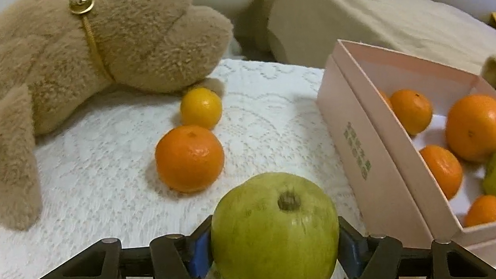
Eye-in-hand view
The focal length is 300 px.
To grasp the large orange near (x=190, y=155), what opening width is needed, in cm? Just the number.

4.2

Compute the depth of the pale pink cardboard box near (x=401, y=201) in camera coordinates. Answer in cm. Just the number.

14.6

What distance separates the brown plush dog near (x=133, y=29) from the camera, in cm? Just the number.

17.8

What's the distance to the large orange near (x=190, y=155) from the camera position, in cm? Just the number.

16.4

